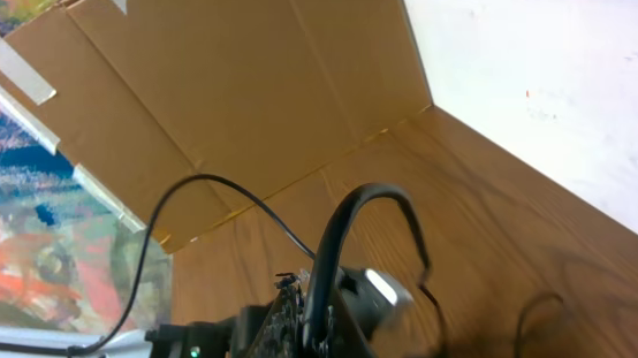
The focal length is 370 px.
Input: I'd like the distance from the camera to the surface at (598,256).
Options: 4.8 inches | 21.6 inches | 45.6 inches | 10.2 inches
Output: 21.6 inches
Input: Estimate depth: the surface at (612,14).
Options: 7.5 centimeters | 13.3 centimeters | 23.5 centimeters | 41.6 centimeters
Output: 41.6 centimeters
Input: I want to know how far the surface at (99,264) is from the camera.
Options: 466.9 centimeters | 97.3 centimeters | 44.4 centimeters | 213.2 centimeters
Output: 97.3 centimeters
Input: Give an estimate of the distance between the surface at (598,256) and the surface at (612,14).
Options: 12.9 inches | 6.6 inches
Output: 12.9 inches
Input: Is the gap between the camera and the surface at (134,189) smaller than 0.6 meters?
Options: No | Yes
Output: No
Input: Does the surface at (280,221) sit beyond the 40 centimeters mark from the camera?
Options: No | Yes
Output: Yes
